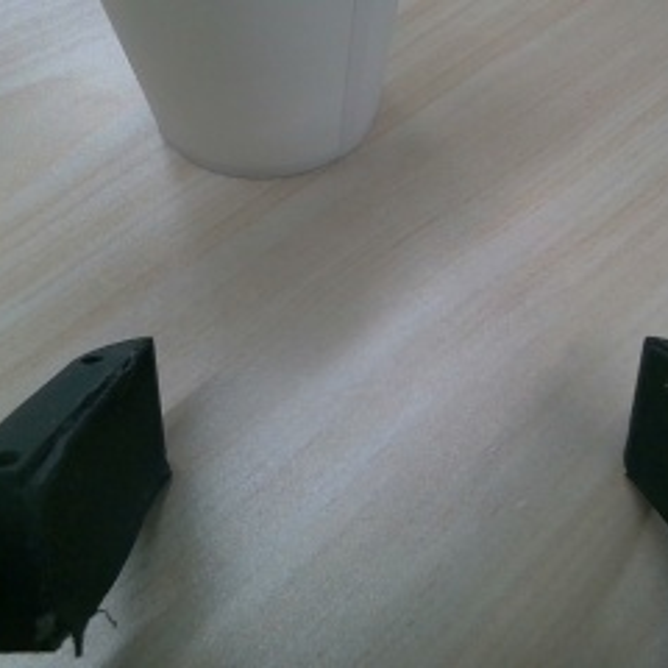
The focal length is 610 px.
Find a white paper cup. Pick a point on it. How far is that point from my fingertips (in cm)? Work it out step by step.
Where the fingertips would meet: pixel (388, 374), depth ≈ 11.4 cm
White paper cup: pixel (260, 70), depth ≈ 10.9 cm
Forward = object depth - fingertip depth = 10.9 - 11.4 = -0.5 cm
Right of the fingertips ≈ -2.4 cm
Down from the fingertips ≈ -5.5 cm
Total distance = sqrt(forward^2 + right^2 + down^2) = sqrt((-0.5)^2 + (-2.4)^2 + (-5.5)^2) = 6.0 cm
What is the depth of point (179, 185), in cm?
13.4
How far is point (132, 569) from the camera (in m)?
0.10
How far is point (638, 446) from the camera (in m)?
0.10
